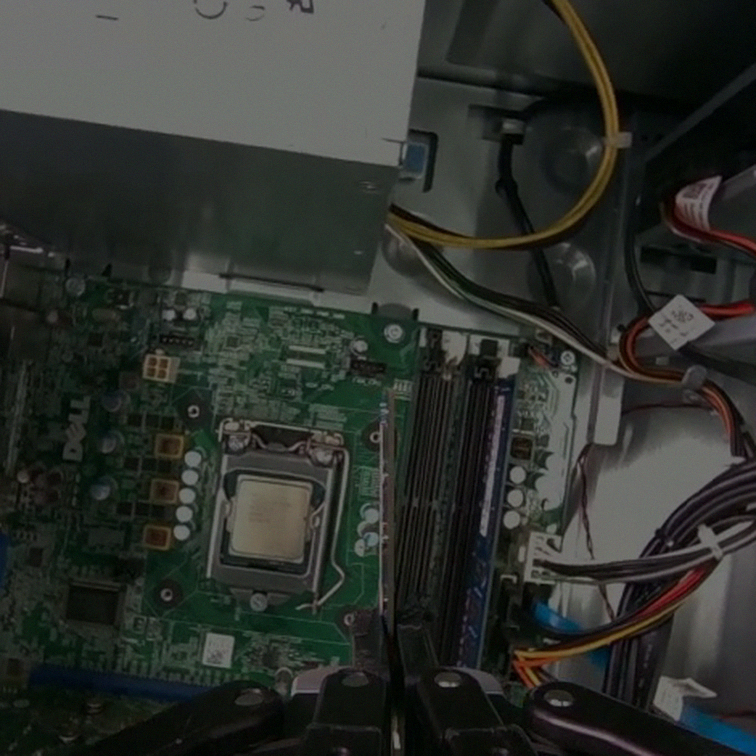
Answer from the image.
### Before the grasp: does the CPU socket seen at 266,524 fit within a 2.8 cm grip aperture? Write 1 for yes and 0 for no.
0

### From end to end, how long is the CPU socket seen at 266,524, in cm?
6.8 cm

